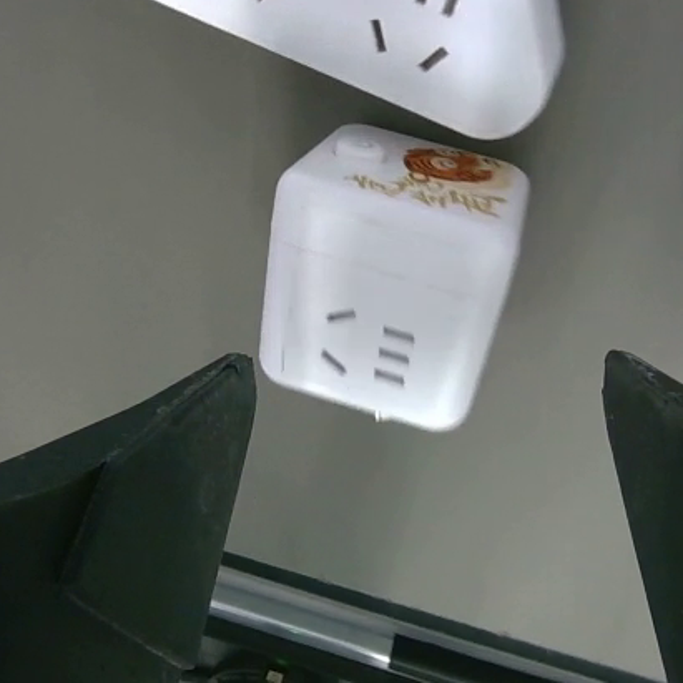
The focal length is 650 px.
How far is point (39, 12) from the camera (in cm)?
19.4
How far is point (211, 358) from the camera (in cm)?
24.4
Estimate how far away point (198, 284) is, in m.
0.229
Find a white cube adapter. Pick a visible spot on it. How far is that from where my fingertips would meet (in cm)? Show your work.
Where the fingertips would meet: at (426, 369), depth ≈ 14.9 cm
White cube adapter: at (398, 226), depth ≈ 14.0 cm
Ahead = object depth - fingertip depth = 14.0 - 14.9 = -0.9 cm
Right of the fingertips ≈ -0.6 cm
Down from the fingertips ≈ -3.2 cm
Distance = √(ahead² + right² + down²) = √((-0.9)² + (-0.6)² + (-3.2)²) = 3.4 cm
